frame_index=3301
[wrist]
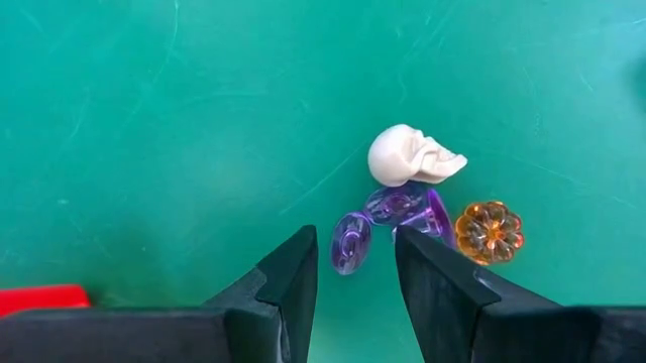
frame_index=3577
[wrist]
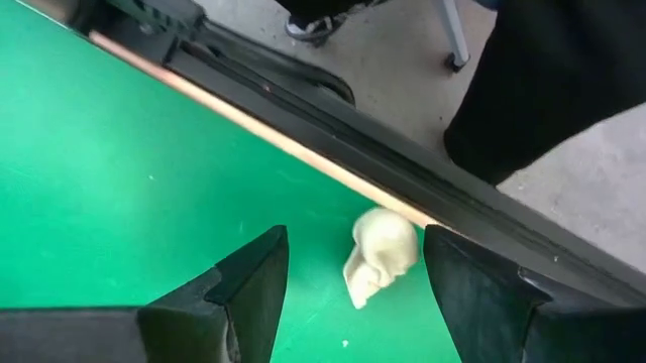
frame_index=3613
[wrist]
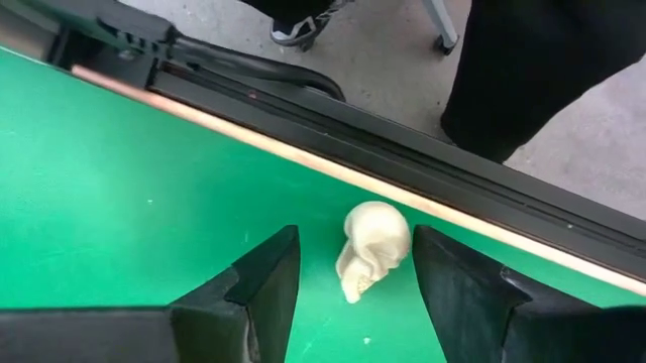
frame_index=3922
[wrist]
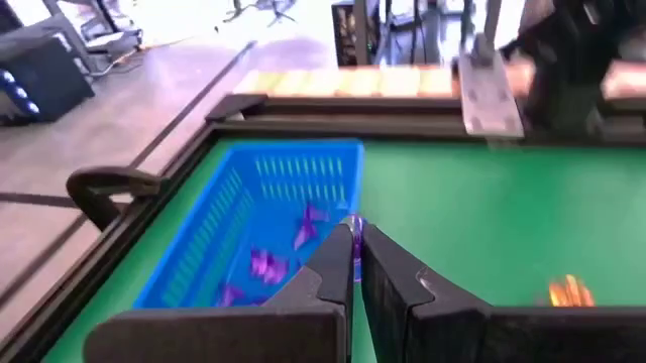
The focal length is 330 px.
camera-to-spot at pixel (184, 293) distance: 202 mm
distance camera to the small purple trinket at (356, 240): 95 mm
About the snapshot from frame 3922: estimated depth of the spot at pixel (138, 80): 2910 mm
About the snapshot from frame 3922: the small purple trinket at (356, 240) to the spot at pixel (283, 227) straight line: 185 mm
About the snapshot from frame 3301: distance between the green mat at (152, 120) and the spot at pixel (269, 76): 49 mm
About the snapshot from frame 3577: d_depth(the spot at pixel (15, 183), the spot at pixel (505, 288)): 45 mm
